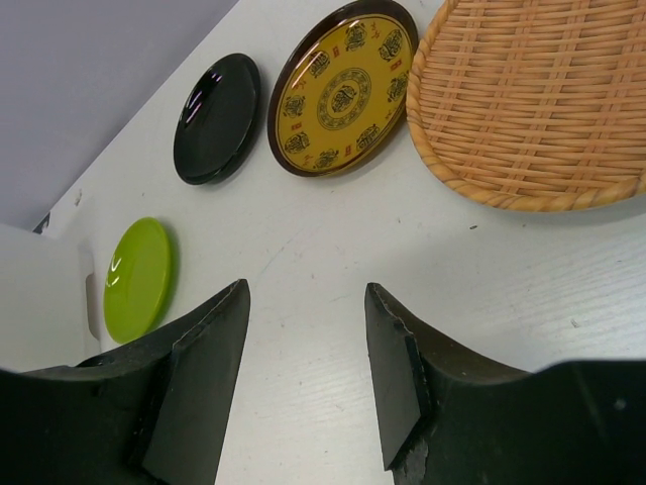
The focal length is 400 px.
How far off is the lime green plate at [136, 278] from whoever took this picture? approx. 48.5 cm
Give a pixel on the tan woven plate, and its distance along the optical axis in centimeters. [535, 101], 21.7 cm
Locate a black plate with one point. [214, 118]
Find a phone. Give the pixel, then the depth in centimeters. The camera can't see the phone from here.
